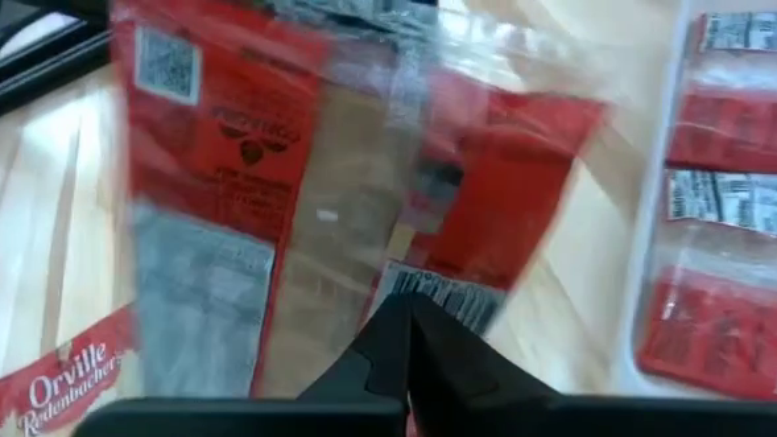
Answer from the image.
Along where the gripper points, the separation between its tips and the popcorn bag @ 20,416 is 10 cm.
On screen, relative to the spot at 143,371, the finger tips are higher.
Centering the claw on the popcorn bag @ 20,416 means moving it 21 cm to the left and 13 cm down.
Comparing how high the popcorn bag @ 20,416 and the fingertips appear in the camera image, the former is lower.
